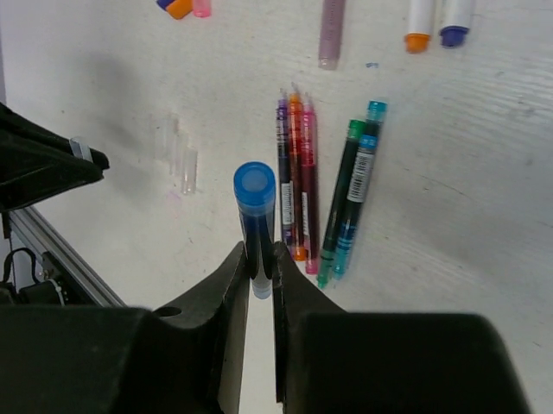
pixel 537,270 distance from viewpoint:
16.2 centimeters
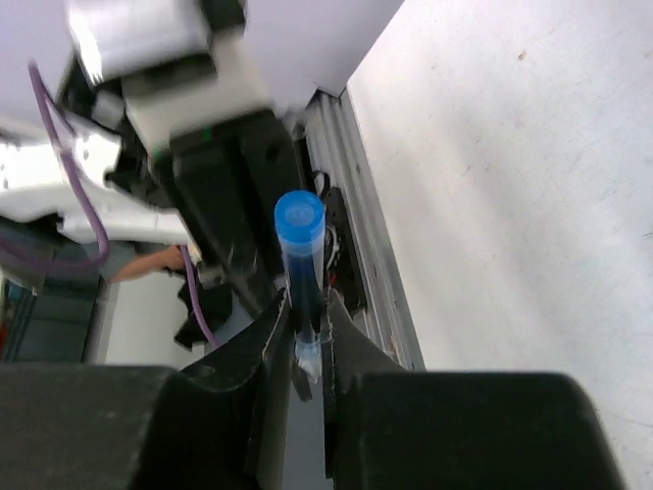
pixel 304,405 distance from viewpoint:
52.8 centimeters
